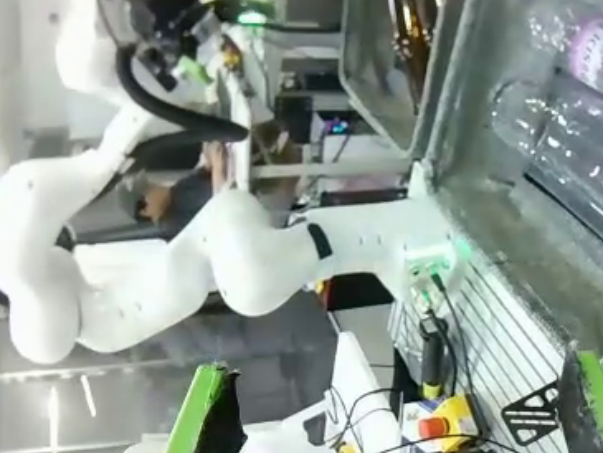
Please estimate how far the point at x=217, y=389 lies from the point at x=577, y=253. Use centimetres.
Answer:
around 40.7 cm
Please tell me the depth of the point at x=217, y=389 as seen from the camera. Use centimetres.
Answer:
around 12.8 cm
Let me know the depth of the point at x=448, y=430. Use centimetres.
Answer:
around 92.8 cm
